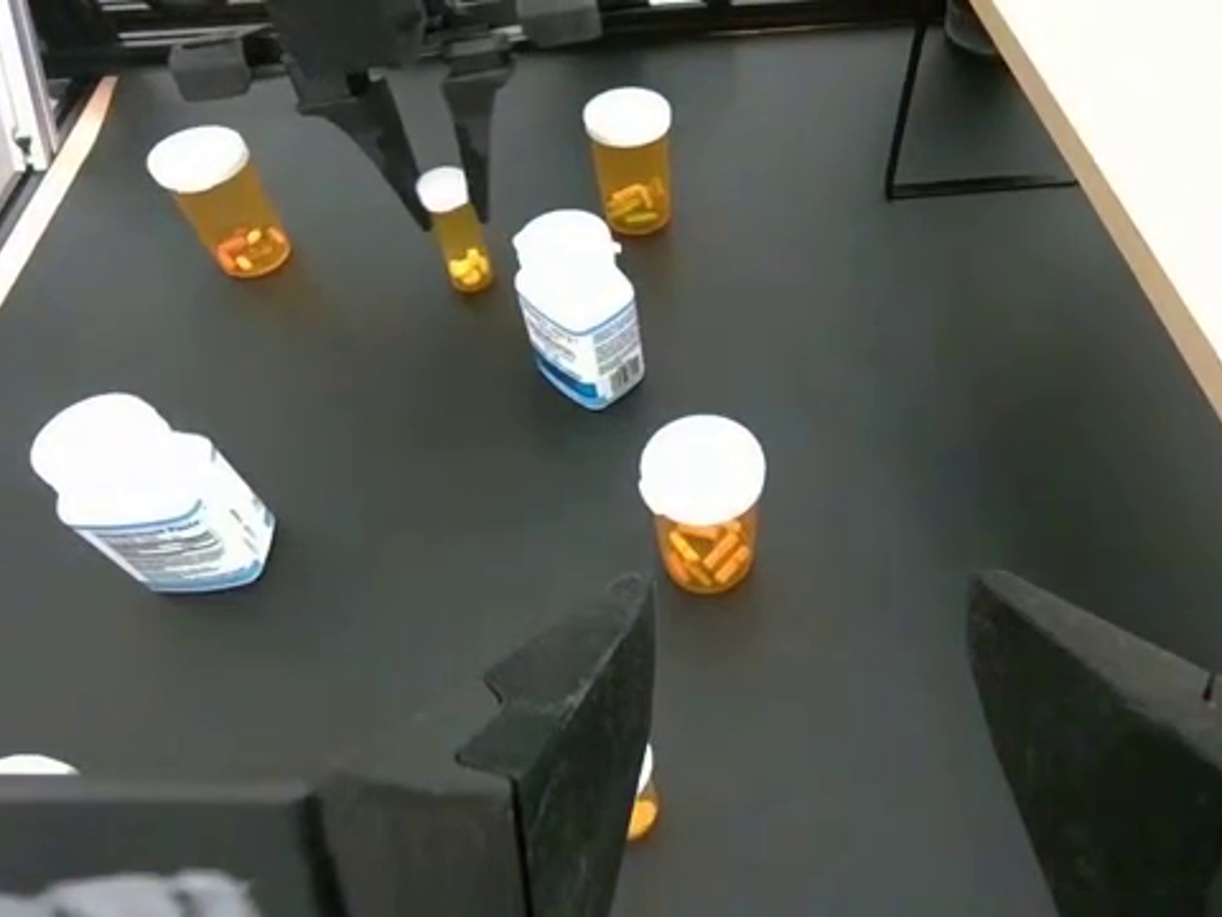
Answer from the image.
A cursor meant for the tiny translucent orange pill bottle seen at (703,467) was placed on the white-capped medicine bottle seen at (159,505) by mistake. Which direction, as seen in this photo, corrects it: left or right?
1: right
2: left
1

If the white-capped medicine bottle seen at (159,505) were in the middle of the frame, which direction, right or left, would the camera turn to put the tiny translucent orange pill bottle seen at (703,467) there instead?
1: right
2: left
1

